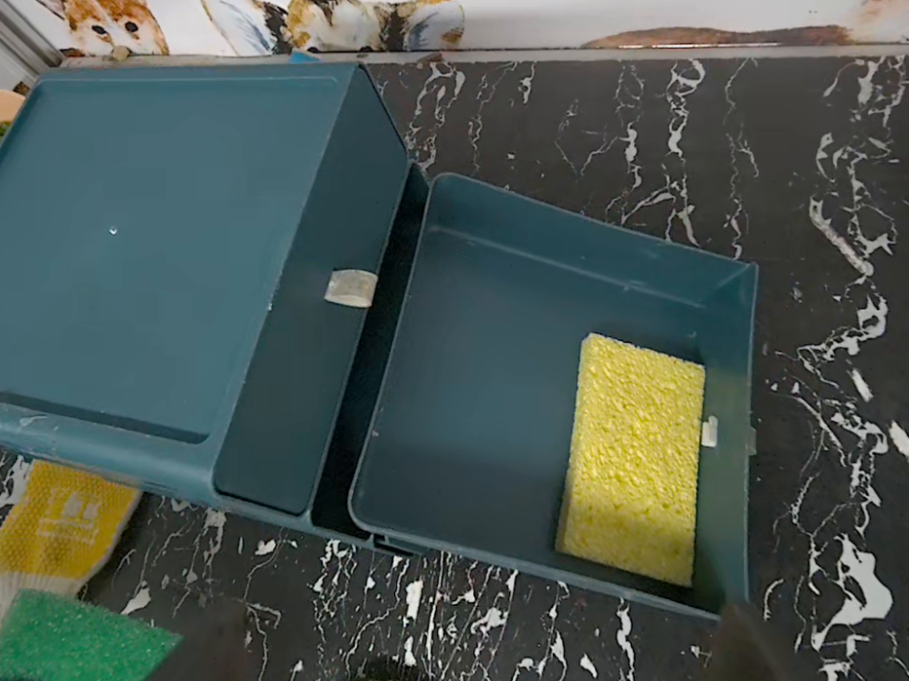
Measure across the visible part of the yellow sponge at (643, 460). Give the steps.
Real size: about 7.7 cm
Edge pixels: (571, 451), (698, 467)
Size in the image = sqrt((698 - 571)^2 + (467 - 451)^2) = 128 px
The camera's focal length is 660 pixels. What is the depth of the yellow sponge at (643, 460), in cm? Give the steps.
Depth = focal length * real size / size in the image = 660 * 7.7 / 128 = 39.7 cm
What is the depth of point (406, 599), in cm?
41.5
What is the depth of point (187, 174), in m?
0.31
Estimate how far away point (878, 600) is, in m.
0.35
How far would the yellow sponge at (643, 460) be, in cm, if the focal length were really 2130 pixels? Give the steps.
Depth = focal length * real size / size in the image = 2130 * 7.7 / 128 = 128.1 cm
